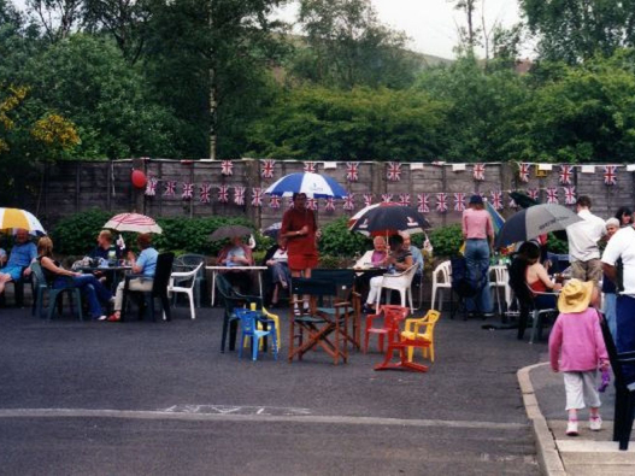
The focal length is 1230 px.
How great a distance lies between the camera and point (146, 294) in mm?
19668

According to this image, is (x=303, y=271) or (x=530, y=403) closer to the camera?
(x=530, y=403)

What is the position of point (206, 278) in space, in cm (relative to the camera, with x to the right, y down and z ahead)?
(-208, 77, 2299)

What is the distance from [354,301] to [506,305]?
22.1 feet

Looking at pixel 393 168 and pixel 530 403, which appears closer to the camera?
pixel 530 403

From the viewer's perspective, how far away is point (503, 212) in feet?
82.2

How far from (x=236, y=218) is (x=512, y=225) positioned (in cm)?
884

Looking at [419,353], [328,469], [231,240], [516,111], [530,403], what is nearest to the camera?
[328,469]

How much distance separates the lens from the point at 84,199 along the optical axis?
25.7m

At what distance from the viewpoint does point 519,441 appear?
31.9 ft

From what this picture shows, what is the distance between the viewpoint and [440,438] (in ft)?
32.2

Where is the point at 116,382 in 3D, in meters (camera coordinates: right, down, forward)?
(-2.07, 1.49, 12.63)

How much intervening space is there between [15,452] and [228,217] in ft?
53.4

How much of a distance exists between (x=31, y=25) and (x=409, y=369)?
4204 centimetres

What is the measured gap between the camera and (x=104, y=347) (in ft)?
51.8

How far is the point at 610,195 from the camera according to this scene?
25.2 meters

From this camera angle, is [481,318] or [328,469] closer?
[328,469]

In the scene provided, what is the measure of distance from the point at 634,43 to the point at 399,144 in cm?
1395

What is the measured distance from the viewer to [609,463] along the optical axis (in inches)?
329

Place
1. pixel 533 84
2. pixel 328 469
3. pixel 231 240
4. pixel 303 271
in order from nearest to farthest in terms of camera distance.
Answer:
pixel 328 469 → pixel 303 271 → pixel 231 240 → pixel 533 84

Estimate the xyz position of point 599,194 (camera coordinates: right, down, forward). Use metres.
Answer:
(5.78, -0.89, 25.22)

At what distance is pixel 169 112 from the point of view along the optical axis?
124 feet

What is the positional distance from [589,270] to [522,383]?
366 centimetres
